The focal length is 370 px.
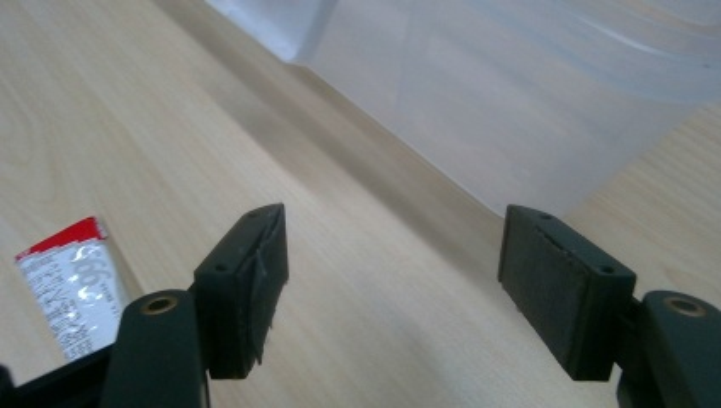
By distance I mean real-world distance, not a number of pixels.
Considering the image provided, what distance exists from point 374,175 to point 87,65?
0.619 feet

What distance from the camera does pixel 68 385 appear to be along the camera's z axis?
5.7 centimetres

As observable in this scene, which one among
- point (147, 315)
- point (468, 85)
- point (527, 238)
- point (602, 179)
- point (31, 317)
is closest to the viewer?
point (147, 315)

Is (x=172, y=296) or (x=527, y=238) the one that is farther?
(x=527, y=238)

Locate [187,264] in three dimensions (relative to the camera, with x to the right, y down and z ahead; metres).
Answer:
(-0.076, 0.027, 0.163)

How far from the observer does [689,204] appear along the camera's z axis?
185 mm

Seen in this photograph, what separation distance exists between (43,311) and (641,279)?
258 millimetres

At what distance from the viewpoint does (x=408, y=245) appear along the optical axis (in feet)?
0.557

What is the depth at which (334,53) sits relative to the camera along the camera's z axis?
0.230 meters

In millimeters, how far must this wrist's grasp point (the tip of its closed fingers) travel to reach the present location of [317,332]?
65

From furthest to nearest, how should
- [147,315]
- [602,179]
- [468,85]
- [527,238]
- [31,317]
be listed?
[468,85]
[602,179]
[31,317]
[527,238]
[147,315]

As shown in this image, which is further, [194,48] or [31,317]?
[194,48]

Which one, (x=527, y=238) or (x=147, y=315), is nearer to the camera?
(x=147, y=315)

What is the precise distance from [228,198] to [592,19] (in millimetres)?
268

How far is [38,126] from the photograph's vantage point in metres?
0.199

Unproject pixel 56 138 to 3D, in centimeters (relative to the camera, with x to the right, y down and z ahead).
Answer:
(-16.1, -3.5, 19.5)

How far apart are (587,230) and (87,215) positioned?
23.9 cm

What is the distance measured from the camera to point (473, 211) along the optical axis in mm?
179

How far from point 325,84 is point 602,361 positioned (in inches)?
7.50

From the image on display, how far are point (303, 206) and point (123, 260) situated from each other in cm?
8.3

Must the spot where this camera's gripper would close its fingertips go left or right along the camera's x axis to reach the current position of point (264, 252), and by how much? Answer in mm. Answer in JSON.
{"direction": "left", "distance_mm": 30}

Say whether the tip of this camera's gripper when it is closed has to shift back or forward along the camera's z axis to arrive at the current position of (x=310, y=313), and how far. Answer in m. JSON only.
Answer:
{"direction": "forward", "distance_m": 0.041}

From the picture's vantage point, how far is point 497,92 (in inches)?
8.59

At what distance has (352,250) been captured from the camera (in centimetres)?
16.8

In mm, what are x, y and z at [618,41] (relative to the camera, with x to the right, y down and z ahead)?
(172, -108, 244)

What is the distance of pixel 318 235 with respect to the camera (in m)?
0.171

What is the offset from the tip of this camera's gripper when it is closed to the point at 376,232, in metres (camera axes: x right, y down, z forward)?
(-0.001, 0.007, 0.061)
